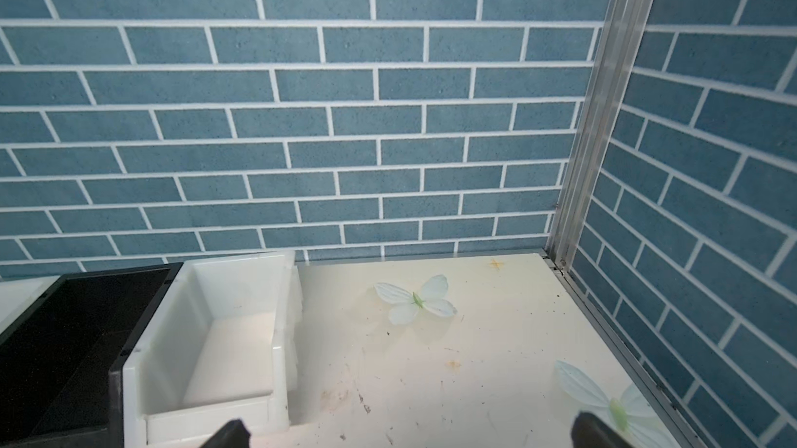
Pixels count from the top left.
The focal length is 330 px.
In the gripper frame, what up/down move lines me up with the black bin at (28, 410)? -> 17 cm down.
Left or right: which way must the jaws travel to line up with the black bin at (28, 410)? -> Left.
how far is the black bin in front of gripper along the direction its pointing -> 14 cm.
